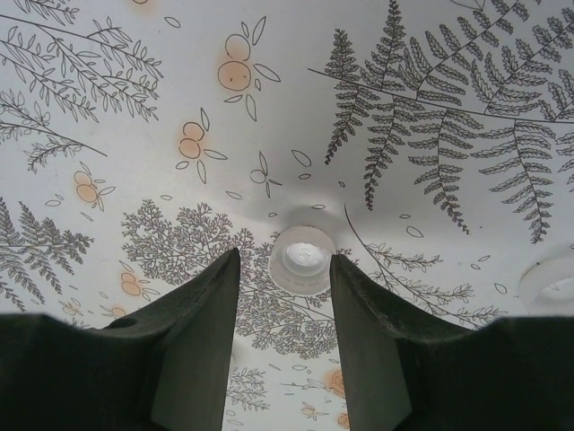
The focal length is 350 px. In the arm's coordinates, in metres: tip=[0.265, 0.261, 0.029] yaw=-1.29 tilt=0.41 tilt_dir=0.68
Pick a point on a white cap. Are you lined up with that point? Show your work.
White cap: at (303, 259)
Spot straight below the gripper: (290, 239)
Offset right in the image ≈ 0.006 m
Offset up in the image ≈ -0.011 m
Image right, in the arm's axes = (cos(yaw), sin(yaw)) = (cos(-1.29), sin(-1.29)) = (0.277, -0.961)
Image up, in the arm's axes = (-sin(yaw), cos(yaw)) = (0.961, 0.277)
Move = offset right × image right + offset up × image up = 0.006 × (0.277, -0.961) + (-0.011) × (0.961, 0.277) = (-0.009, -0.009) m
Goal = tip + move = (0.265, 0.261) + (-0.009, -0.009) = (0.256, 0.252) m
Length of the move = √((-0.009)² + (-0.009)²) = 0.013 m
Lined up (within 0.02 m)? 0.013 < 0.02, so yes
